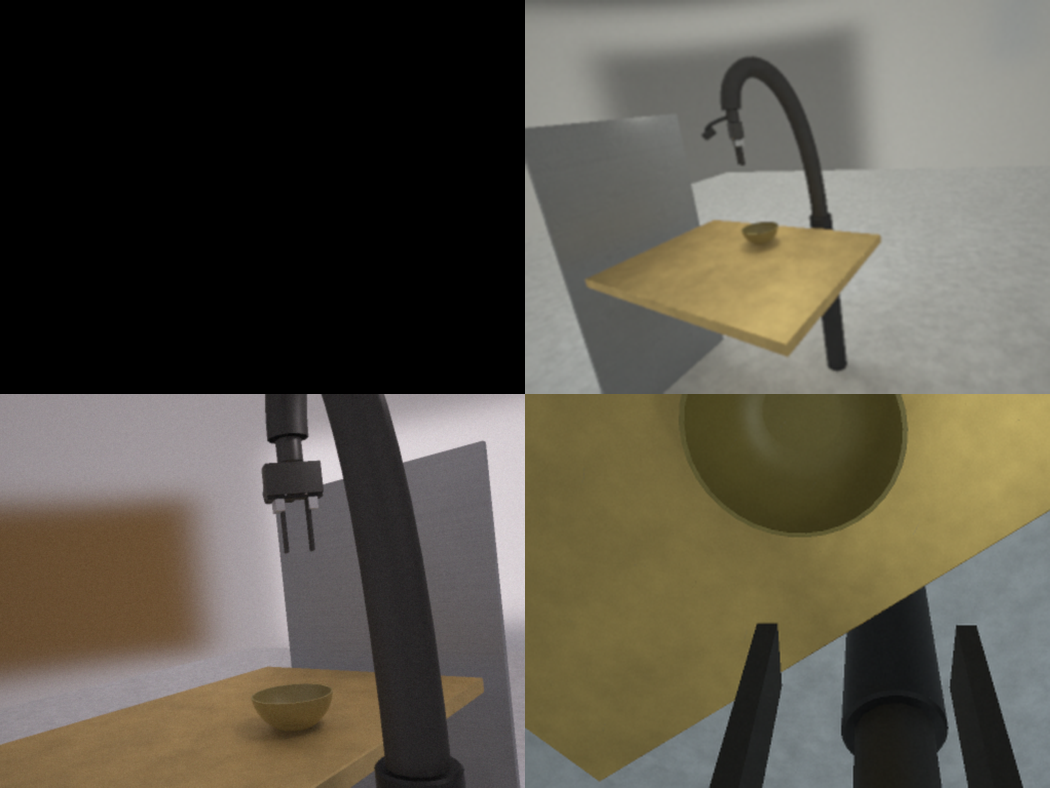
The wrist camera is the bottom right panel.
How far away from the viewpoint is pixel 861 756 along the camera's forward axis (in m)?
0.444

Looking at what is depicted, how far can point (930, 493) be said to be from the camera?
0.393 metres

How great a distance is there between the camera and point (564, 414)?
398mm

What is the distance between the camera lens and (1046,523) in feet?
3.618

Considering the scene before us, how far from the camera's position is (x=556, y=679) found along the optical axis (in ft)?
1.712

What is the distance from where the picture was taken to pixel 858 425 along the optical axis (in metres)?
0.368

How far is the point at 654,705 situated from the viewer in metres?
0.526

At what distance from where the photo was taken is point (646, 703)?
1.725 ft

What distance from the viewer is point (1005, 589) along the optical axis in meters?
1.192
